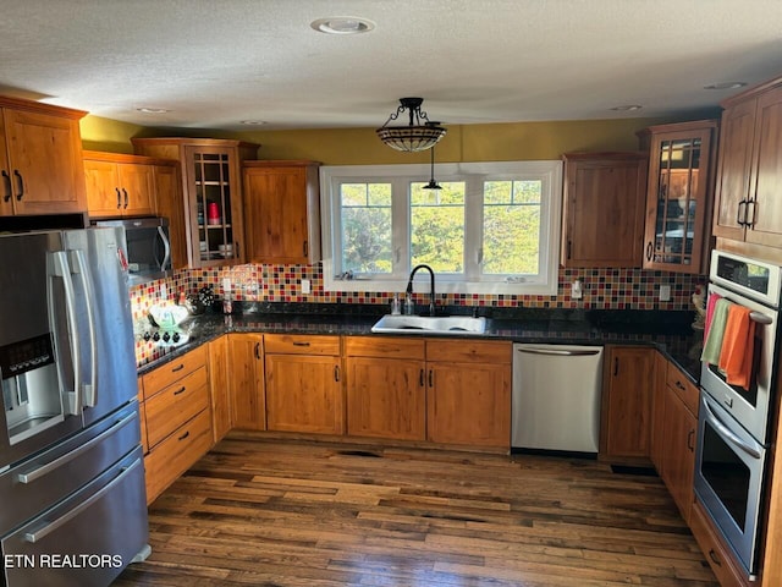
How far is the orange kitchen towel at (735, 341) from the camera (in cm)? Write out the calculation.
Opposite edges: (742, 305), (733, 386)
Real size ≈ 31.5 cm
Size in pixels = √((742 − 733)² + (386 − 305)²) = 81 px
Focal length ≈ 590 px
Distance = focal length × real size ÷ size in pixels = 590 × 31.5 ÷ 81 = 229.4 cm
